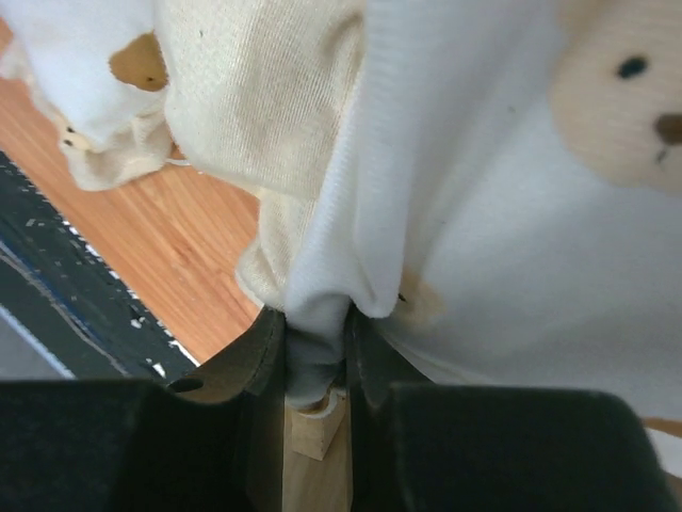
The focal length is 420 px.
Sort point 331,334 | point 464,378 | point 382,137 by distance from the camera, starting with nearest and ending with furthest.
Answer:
point 382,137, point 331,334, point 464,378

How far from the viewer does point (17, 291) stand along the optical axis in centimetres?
33.0

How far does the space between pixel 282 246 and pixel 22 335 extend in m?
0.354

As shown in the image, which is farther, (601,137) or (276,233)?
(276,233)

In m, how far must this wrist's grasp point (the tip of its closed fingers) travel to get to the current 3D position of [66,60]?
0.159

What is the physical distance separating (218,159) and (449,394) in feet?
0.289

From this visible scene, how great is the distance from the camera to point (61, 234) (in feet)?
0.981

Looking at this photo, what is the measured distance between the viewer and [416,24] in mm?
71

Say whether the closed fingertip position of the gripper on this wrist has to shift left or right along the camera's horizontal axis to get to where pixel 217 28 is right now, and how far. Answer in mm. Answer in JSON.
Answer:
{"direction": "left", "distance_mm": 20}

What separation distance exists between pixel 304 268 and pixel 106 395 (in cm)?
7.5

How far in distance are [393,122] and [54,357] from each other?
0.391 meters

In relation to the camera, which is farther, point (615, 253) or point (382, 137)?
point (615, 253)

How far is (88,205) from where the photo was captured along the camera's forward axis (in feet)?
0.929

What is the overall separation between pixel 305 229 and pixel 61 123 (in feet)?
0.610

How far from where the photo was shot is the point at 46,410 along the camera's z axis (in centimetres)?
3.2

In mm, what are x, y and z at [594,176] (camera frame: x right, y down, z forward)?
(60, -18, 95)

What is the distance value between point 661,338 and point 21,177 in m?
0.367

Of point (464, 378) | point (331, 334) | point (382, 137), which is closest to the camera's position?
point (382, 137)

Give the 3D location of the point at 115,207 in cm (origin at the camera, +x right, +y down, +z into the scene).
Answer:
(-15.1, -3.1, 27.9)

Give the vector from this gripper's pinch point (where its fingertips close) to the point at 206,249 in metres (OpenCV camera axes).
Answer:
(-0.081, -0.022, 0.127)

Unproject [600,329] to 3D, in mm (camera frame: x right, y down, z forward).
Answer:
(82, 24, 128)

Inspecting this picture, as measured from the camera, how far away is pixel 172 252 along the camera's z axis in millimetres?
284

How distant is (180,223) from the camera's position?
0.895 feet

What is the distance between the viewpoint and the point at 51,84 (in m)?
0.194

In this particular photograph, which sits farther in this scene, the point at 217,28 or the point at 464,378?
the point at 464,378

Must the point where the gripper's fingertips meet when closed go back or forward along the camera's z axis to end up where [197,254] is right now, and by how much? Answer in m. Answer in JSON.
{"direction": "forward", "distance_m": 0.131}

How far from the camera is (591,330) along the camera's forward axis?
0.129m
